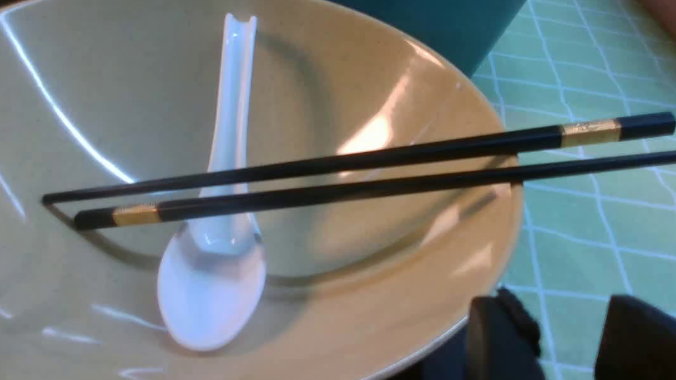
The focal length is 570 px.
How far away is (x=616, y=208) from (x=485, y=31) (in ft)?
0.448

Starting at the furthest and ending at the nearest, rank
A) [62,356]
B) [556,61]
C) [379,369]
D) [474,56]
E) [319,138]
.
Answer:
[556,61]
[474,56]
[319,138]
[62,356]
[379,369]

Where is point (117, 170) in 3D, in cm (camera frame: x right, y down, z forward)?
(-10.5, -0.9, 27.4)

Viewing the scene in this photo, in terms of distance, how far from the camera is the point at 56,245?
9.52 inches

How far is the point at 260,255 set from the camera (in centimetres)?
25.2

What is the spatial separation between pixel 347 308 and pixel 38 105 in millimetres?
162

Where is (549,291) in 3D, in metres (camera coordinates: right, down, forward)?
(0.104, 0.050, 0.283)

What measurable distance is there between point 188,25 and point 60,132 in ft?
0.257

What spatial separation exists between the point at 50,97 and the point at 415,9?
0.688 feet

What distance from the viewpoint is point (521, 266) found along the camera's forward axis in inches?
11.50

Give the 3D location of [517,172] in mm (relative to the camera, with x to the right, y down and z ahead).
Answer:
(67, -7, 213)

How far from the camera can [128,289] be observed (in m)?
0.239

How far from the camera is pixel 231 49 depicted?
0.275 m

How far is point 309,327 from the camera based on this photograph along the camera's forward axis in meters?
0.231

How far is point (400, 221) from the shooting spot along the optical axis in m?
0.251

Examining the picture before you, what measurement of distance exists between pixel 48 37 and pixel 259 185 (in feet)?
0.374

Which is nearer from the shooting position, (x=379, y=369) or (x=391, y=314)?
(x=379, y=369)

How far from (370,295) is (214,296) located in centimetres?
6.4

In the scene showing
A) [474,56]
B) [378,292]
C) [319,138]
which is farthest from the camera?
[474,56]

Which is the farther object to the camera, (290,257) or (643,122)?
(290,257)

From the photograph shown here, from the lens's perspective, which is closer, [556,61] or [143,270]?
[143,270]

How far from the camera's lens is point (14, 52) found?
9.82 inches

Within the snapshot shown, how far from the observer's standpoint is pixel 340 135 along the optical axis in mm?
281
